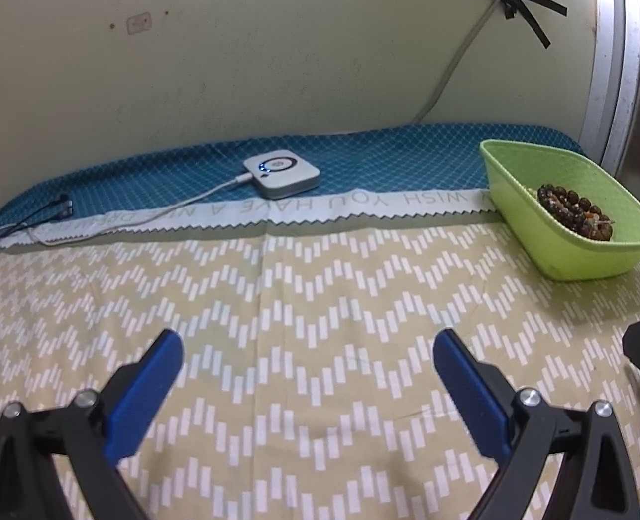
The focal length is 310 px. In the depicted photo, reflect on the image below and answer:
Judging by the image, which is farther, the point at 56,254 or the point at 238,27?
the point at 238,27

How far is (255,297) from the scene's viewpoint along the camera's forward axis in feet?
0.631

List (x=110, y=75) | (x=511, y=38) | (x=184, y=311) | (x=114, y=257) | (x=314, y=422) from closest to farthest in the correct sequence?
(x=314, y=422) → (x=184, y=311) → (x=114, y=257) → (x=110, y=75) → (x=511, y=38)

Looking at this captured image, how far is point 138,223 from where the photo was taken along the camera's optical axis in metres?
0.264

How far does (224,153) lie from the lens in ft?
1.208

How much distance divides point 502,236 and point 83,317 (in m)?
0.342

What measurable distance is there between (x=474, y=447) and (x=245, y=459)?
10.9cm

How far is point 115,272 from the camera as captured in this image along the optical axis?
21.3 centimetres

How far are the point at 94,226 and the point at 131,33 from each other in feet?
0.798

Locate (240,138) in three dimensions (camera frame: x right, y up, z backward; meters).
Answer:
(-0.104, 0.160, -0.372)

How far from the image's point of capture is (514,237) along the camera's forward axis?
0.737 feet

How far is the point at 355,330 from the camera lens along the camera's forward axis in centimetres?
17.1

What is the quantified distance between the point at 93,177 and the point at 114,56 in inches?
7.28

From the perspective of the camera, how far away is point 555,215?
0.211 meters

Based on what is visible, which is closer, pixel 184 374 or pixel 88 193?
pixel 184 374

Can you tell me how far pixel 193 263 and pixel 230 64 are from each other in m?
0.253

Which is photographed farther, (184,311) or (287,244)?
(287,244)

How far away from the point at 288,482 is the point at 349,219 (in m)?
0.194

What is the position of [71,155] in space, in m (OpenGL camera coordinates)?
(-0.373, 0.156, -0.329)

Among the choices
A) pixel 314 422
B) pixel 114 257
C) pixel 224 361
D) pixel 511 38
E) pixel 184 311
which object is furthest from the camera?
pixel 511 38

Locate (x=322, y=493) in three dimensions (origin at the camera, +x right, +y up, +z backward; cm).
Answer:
(0.2, -10.2, -10.6)

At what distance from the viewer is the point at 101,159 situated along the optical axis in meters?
0.349

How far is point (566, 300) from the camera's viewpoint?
169mm
